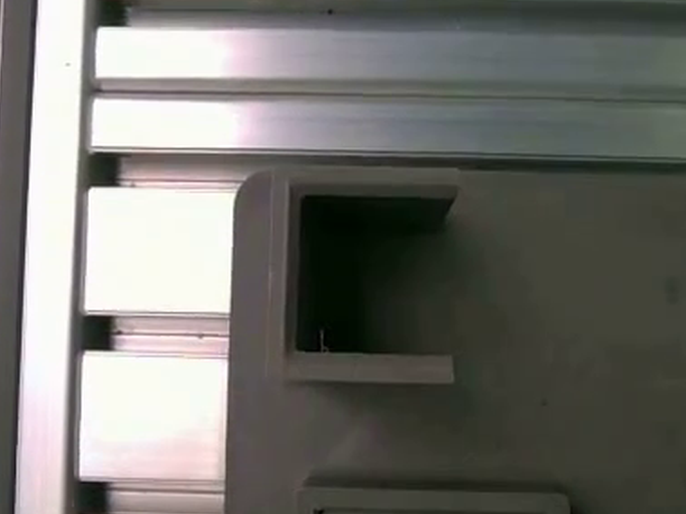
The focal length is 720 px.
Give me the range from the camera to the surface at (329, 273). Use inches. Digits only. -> 6.5
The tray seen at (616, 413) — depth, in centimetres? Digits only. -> 15.9
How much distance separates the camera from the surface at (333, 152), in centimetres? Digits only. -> 17.6
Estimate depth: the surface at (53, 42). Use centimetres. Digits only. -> 18.3
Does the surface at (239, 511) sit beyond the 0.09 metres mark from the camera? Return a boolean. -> true
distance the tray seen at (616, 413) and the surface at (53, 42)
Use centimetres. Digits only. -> 16.3
